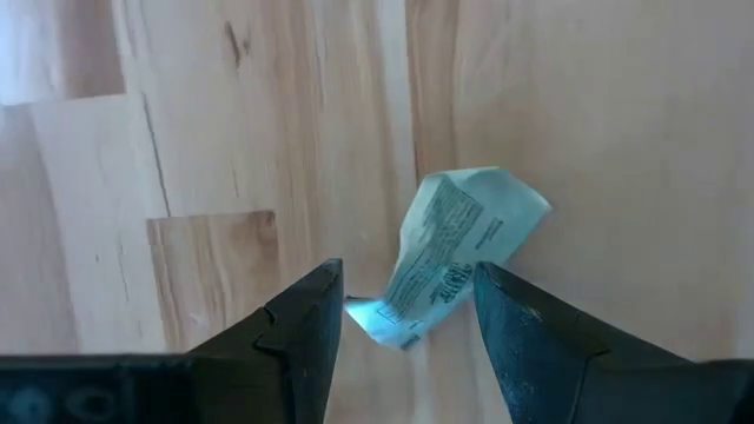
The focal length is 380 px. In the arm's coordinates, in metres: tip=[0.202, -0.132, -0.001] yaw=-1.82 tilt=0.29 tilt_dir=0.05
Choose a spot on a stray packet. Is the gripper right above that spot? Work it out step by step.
Stray packet: pixel (477, 211)
Where the gripper would land: (415, 280)
Error right in the image: about 0.019 m
Error up in the image: about 0.020 m
Image right, in the arm's axes = (cos(yaw), sin(yaw)) = (cos(-1.82), sin(-1.82)) = (-0.247, -0.969)
Image up, in the arm's axes = (-sin(yaw), cos(yaw)) = (0.969, -0.247)
Move = error right * image right + error up * image up = 0.019 * (-0.247, -0.969) + 0.020 * (0.969, -0.247) = (0.015, -0.023) m
Target = tip + move = (0.202, -0.132) + (0.015, -0.023) = (0.217, -0.155) m
Length of the move = sqrt(0.015^2 + (-0.023)^2) = 0.027 m
Lined up (within 0.02 m)? 0.027 >= 0.02, so no
